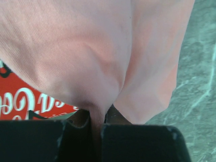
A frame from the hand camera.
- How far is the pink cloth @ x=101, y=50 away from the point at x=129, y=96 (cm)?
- Best guess: 11.4 centimetres.
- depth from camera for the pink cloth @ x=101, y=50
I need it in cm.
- Looks like 11.5 centimetres.
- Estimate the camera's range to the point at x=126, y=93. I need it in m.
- Its depth is about 0.204 metres.
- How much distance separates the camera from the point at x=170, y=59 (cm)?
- It's about 21.4 centimetres away.
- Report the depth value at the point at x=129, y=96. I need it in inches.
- Roughly 8.2 inches.
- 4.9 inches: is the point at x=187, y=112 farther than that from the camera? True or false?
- True.
